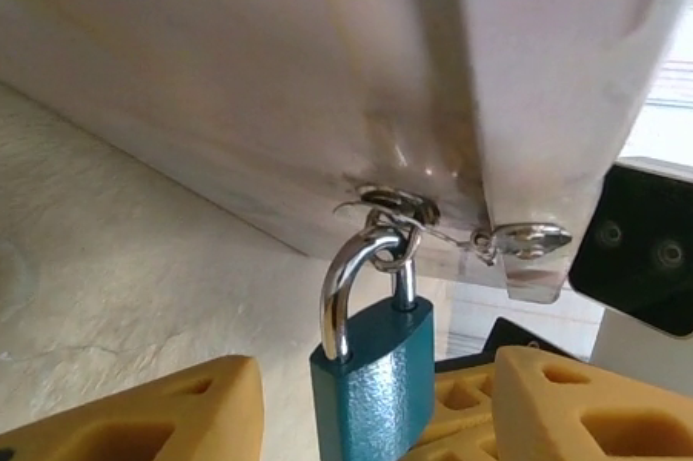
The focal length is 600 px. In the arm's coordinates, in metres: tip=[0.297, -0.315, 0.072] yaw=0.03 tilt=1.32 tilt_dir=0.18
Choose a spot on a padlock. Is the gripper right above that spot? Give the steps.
Padlock: pixel (371, 364)
Going straight down, the gripper lands at: (371, 383)
Error right in the image ≈ 0.000 m
Error up in the image ≈ 0.002 m
Image right, in the arm's axes = (cos(yaw), sin(yaw)) = (cos(0.03), sin(0.03)) = (1.000, 0.030)
Image up, in the arm's axes = (-sin(yaw), cos(yaw)) = (-0.030, 1.000)
Move = error right × image right + error up × image up = 0.000 × (1.000, 0.030) + 0.002 × (-0.030, 1.000) = (0.000, 0.002) m
New position = tip + move = (0.297, -0.315) + (0.000, 0.002) = (0.297, -0.313) m
Length of the move = √(0.000² + 0.002²) = 0.002 m
Lined up (within 0.02 m)? 0.002 < 0.02, so yes
